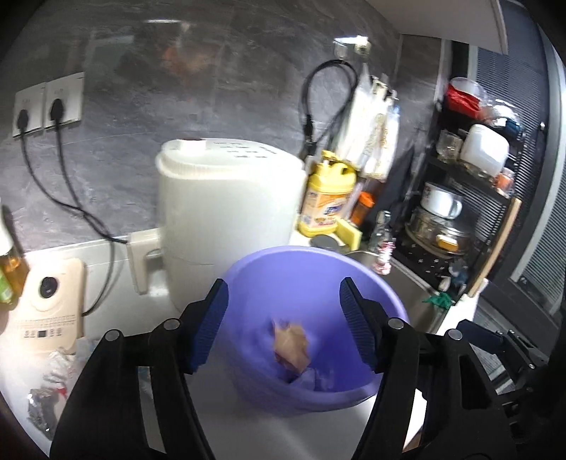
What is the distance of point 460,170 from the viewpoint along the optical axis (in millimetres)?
457

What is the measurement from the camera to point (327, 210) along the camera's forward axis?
58.8 cm

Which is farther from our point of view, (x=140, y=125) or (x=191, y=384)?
(x=140, y=125)

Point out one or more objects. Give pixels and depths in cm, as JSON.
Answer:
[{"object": "purple plastic bucket", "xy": [361, 280], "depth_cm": 25.7}, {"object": "white appliance", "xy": [226, 198], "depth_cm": 22.6}]

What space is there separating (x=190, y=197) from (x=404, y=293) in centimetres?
54.9

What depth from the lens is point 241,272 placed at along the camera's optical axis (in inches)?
8.63

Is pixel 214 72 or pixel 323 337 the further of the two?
pixel 214 72

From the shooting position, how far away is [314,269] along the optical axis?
0.927 ft

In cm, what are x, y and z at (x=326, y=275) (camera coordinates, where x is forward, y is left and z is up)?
(28.2, -5.9, -6.5)

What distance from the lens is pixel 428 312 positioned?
43.6 centimetres

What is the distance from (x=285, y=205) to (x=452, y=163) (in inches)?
22.42

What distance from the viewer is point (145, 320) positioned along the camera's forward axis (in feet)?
0.95

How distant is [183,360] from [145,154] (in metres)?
0.39

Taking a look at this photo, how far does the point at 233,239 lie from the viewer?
25.4 cm

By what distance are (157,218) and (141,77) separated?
0.29m

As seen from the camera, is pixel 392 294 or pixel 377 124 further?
pixel 377 124

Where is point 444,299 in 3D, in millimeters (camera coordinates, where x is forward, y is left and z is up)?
(436, -431, -192)

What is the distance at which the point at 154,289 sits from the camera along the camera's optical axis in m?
0.35
